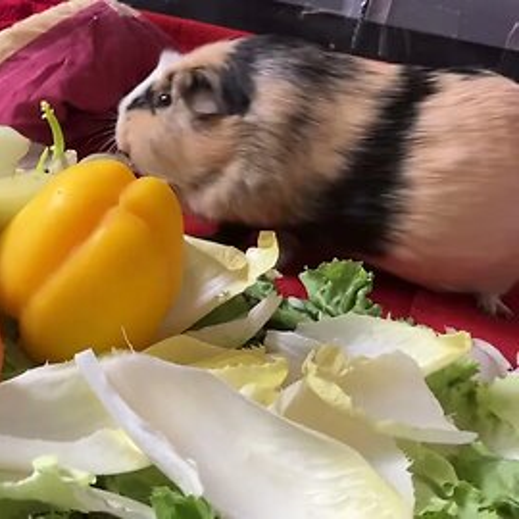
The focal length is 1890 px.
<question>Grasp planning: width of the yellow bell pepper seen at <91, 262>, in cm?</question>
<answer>8.2</answer>
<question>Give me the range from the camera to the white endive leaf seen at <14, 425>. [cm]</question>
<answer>82.0</answer>
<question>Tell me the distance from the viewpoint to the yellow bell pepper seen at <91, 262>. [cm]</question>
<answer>85.8</answer>
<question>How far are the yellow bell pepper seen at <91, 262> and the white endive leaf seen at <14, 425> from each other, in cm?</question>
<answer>8.7</answer>
